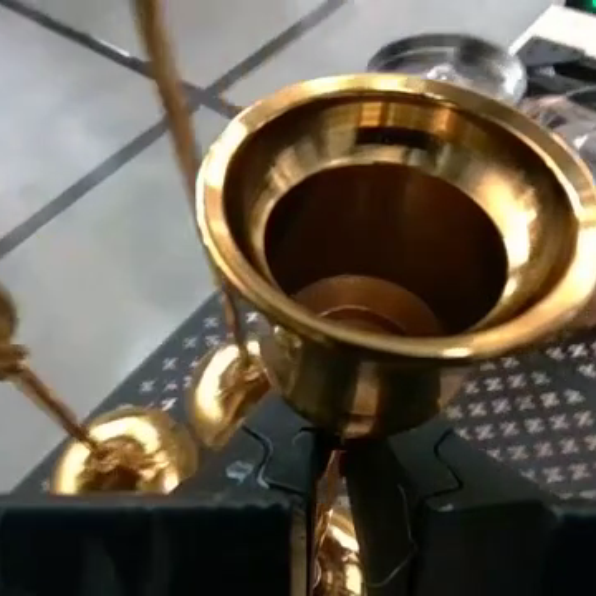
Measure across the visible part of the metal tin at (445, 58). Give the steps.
Physical size ≈ 7.1 cm
Edge pixels: (386, 45), (526, 78)
Size in pixels = √((526 − 386)² + (78 − 45)²) = 144 px
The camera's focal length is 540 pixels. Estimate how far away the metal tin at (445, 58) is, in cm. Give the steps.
Depth = focal length × physical size / size in pixels = 540 × 7.1 / 144 = 26.6 cm
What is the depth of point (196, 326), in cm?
30.0
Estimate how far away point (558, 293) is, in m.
0.06
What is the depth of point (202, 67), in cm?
233.8
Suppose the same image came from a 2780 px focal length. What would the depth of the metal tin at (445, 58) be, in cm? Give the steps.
Depth = focal length × physical size / size in pixels = 2780 × 7.1 / 144 = 137.1 cm
